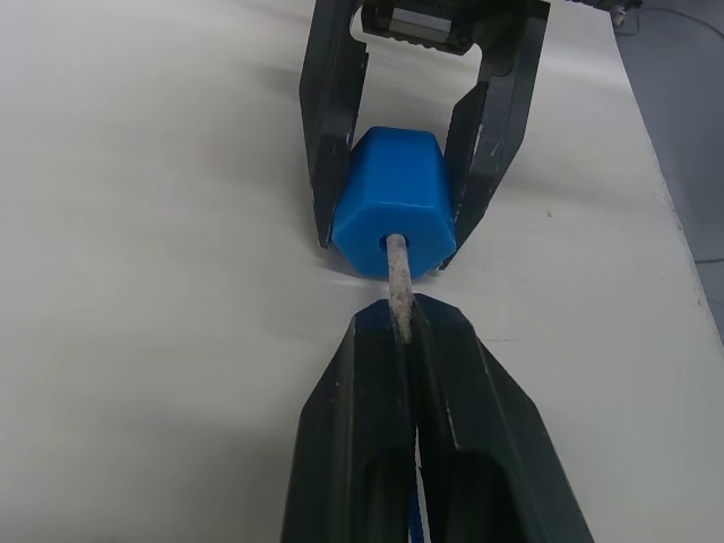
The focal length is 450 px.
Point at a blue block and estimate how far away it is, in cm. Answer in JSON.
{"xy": [391, 204], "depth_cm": 10.1}
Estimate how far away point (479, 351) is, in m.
0.070
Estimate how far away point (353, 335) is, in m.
0.075
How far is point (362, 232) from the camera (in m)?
0.105
